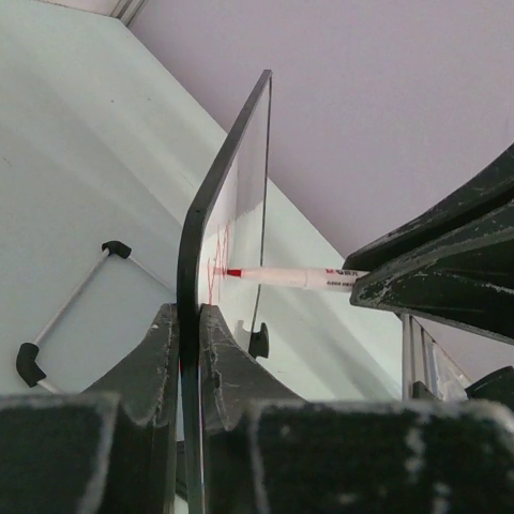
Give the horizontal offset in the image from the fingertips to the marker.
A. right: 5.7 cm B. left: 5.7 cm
A

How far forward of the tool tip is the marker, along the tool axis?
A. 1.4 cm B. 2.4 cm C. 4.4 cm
C

